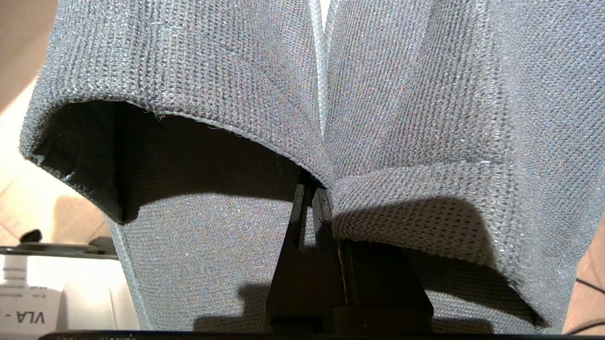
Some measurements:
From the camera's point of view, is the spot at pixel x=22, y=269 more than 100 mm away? Yes
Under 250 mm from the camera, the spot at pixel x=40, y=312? No
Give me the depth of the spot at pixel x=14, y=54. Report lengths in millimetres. Its depth is about 659 mm.
